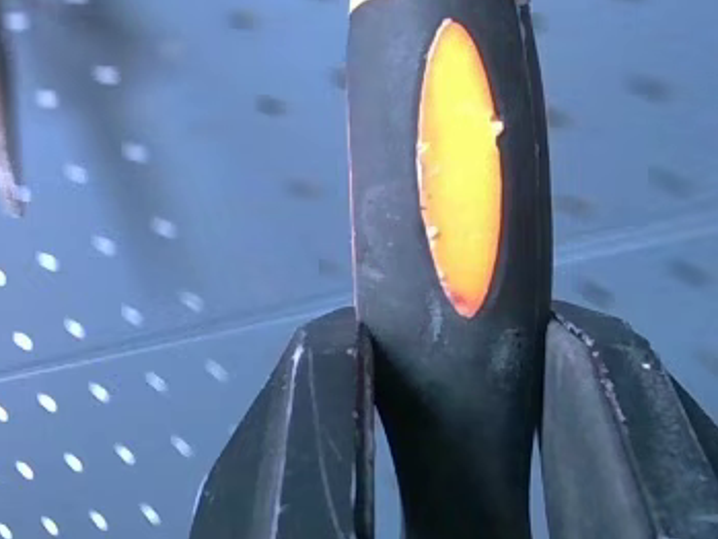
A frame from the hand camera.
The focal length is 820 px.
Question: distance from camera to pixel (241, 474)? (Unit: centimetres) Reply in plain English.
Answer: About 7.2 cm from the camera.

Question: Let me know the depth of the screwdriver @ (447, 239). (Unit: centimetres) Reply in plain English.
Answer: The screwdriver @ (447, 239) sits about 8.9 cm away.

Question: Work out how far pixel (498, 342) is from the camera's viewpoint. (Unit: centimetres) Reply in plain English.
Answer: The camera is 9.0 cm from pixel (498, 342).

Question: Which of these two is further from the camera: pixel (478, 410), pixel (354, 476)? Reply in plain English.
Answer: Pixel (478, 410) is deeper.

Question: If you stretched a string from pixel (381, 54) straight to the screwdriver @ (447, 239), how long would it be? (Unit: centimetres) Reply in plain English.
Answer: My estimate is 2.3 cm.

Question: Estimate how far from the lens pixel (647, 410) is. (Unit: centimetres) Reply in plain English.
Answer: Roughly 7.4 cm from the viewpoint.

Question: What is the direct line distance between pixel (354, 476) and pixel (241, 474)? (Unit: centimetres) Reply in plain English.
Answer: 1.0 cm or so.

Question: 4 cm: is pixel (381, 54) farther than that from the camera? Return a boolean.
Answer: true

